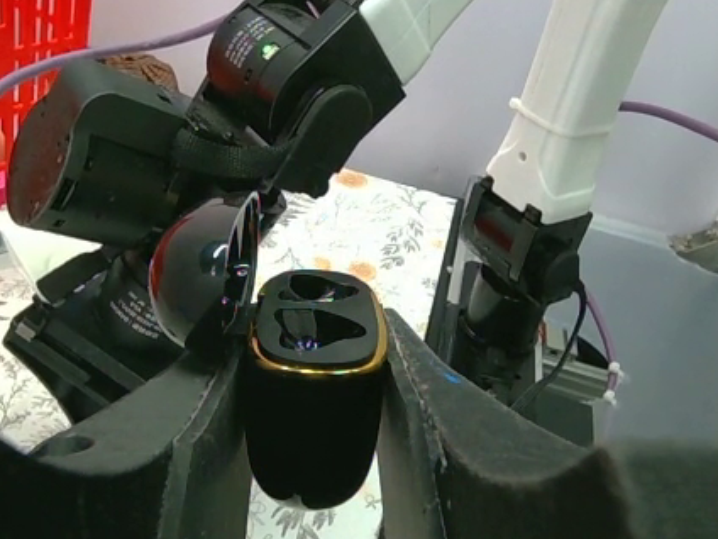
Q1. I'd like the distance from the camera to the surface at (146, 14).
[A] 43 centimetres
[B] 79 centimetres
[C] 145 centimetres
A1. [B]

Q2. What's the length of the vector from the surface at (146, 14) to the surface at (517, 231)?
[A] 56 centimetres
[B] 37 centimetres
[C] 130 centimetres
[D] 86 centimetres
A2. [A]

Q3. Straight-line distance, the surface at (117, 446) to the surface at (268, 112)?
[A] 104 centimetres
[B] 48 centimetres
[C] 22 centimetres
[D] 10 centimetres
A3. [C]

Q4. Estimate the real-world distance between the surface at (178, 7) and the surface at (480, 460).
[A] 81 centimetres
[B] 37 centimetres
[C] 179 centimetres
[D] 393 centimetres
A4. [A]

Q5. Estimate depth: the surface at (178, 7).
[A] 337 centimetres
[B] 161 centimetres
[C] 77 centimetres
A5. [C]

Q6. How far is the surface at (117, 446) from me, looking through this camera?
[A] 4 centimetres
[B] 3 centimetres
[C] 7 centimetres
A6. [C]

Q7. Assess if the surface at (517, 231) is at a larger distance from the camera than the surface at (268, 112).
[A] No
[B] Yes
A7. [B]

Q8. what is distance of the surface at (158, 495) to the camera
[A] 5 centimetres
[B] 19 centimetres
[C] 10 centimetres
[D] 36 centimetres
A8. [A]

